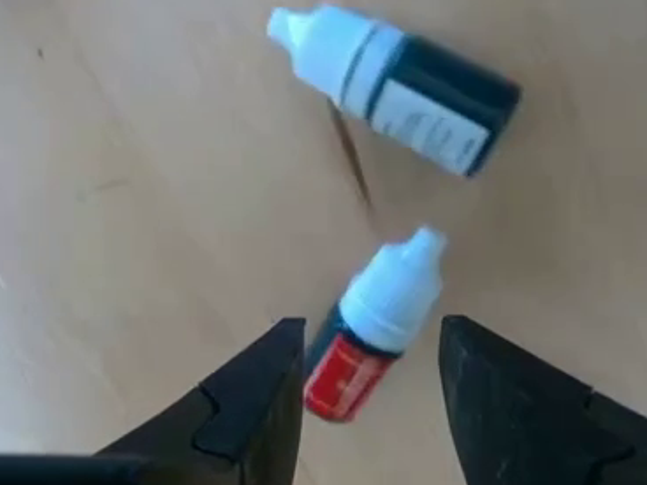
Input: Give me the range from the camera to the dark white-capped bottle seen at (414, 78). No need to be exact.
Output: roughly 106 mm
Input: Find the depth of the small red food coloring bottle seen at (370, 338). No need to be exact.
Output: roughly 123 mm
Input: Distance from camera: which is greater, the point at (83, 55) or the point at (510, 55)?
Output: the point at (83, 55)
